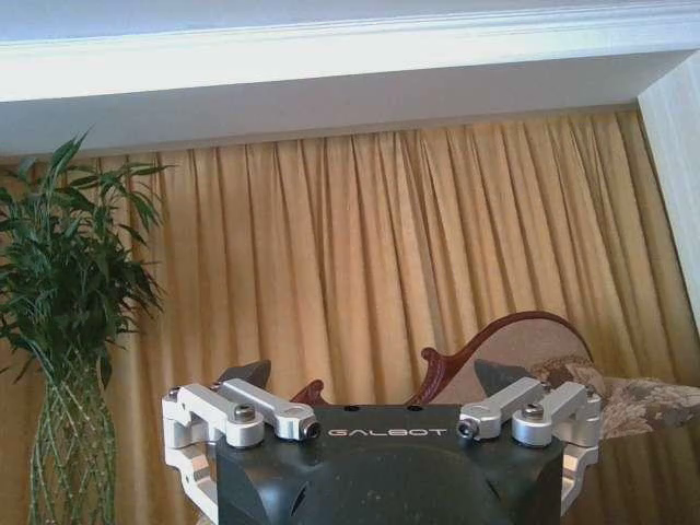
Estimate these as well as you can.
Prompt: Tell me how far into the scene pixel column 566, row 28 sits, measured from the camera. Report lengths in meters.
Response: 2.12

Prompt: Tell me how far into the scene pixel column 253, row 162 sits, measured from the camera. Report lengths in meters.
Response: 2.73

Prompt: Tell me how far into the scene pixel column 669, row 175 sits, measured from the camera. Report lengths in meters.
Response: 2.41

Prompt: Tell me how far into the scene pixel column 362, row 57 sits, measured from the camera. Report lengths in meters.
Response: 2.01

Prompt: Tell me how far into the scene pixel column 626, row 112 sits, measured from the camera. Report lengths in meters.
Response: 3.00

